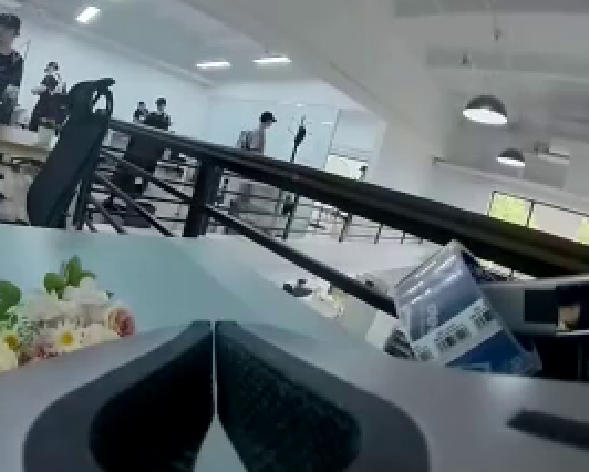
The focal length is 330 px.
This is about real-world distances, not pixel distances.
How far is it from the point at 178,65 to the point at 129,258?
204.95 inches

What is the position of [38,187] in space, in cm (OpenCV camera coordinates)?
(-100.1, -15.9, 106.7)

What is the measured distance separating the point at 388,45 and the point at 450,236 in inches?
180.66

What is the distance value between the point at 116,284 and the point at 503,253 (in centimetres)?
63.8

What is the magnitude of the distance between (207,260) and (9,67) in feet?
7.751

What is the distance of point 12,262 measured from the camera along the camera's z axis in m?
0.386

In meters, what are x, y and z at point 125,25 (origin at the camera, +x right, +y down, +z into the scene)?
(-2.535, -3.257, 4.060)

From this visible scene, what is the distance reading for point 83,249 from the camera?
53.3 cm

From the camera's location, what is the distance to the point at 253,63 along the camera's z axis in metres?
4.858

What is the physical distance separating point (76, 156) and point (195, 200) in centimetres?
45.6

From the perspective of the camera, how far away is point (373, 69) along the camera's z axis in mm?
4144

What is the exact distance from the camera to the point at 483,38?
157.56 inches

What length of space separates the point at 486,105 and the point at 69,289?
4.050 m

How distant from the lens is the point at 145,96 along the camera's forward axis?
182.28 inches

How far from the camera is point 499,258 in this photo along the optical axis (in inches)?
22.88

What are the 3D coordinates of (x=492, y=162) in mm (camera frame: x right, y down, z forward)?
(3386, -1094, 5450)

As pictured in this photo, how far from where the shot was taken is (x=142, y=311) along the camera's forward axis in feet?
1.427

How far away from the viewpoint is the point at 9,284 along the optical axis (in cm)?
25.2
